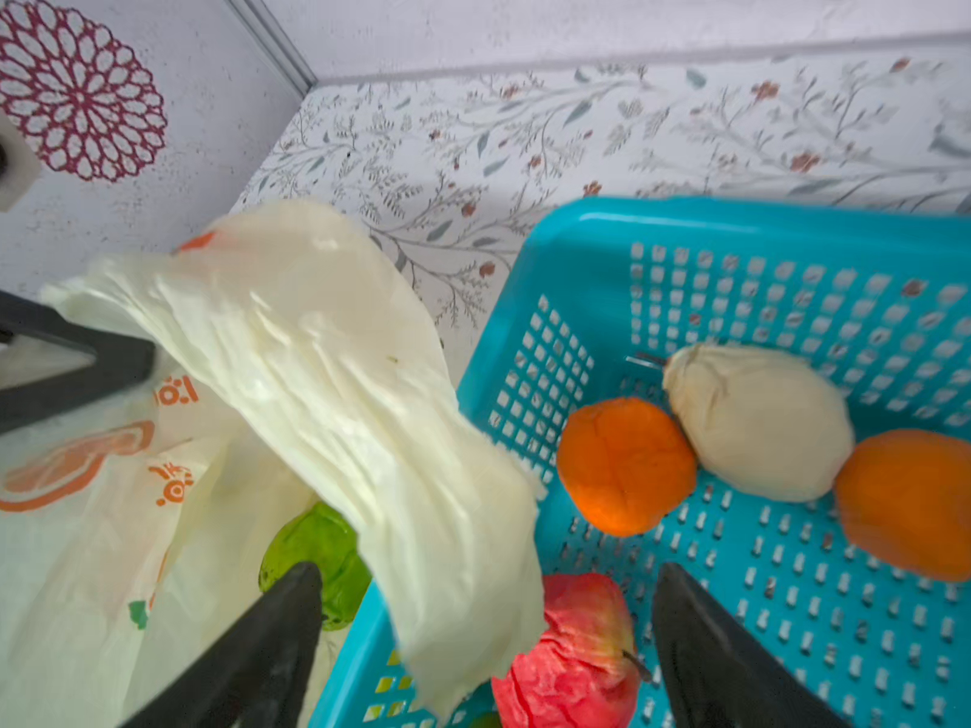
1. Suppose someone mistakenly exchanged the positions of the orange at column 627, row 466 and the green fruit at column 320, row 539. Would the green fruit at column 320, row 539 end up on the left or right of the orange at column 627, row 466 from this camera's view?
Right
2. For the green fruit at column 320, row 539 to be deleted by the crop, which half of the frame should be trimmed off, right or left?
Left
